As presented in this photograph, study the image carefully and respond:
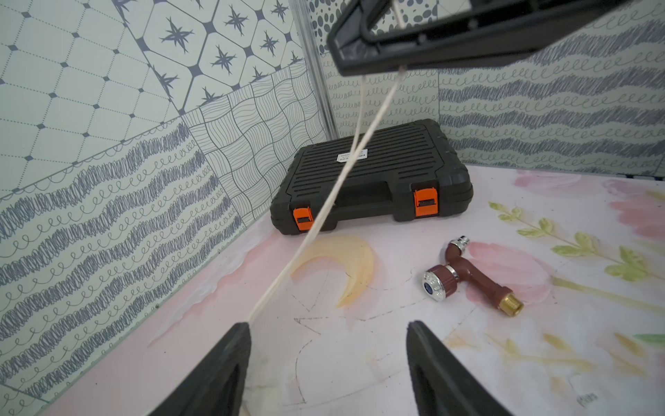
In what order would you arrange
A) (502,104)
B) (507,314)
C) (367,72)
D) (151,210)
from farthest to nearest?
(502,104), (151,210), (507,314), (367,72)

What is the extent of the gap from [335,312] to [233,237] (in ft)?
1.18

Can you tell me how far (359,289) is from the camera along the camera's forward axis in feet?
1.18

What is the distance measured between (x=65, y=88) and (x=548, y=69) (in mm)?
783

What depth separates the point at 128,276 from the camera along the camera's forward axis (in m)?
0.43

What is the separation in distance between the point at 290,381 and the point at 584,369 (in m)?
0.31

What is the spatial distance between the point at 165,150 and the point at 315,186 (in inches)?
11.50

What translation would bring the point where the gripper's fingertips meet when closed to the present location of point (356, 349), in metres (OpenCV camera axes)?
(0.036, 0.124, 0.201)

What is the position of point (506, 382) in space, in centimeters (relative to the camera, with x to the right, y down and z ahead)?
(17.8, 16.9, 23.4)

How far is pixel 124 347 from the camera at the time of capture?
0.40 metres

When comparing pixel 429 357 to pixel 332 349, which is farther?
pixel 332 349

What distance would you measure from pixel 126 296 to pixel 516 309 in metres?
0.62

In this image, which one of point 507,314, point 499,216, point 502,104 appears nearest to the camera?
point 507,314

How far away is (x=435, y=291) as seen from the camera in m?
0.30

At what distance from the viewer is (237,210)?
0.58 m

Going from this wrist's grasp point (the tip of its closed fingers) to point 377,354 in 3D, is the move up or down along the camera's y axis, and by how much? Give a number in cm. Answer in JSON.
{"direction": "down", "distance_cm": 12.3}

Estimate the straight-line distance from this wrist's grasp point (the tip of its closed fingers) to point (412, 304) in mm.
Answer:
263

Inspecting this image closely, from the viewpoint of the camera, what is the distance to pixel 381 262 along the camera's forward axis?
15.19 inches

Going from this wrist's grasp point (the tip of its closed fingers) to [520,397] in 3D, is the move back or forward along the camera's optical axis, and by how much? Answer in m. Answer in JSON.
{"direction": "forward", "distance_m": 0.128}

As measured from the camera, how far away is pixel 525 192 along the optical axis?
1.349ft

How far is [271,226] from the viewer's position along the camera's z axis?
1.810 feet

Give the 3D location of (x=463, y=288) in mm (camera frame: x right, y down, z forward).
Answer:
(183, 109, 315)

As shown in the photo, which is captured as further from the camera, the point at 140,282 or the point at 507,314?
the point at 140,282

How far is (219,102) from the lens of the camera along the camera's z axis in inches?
19.97

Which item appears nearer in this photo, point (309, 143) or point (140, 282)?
point (140, 282)

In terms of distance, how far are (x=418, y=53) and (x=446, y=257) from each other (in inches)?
12.57

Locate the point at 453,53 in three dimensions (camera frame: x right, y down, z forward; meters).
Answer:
(0.045, -0.050, 0.083)
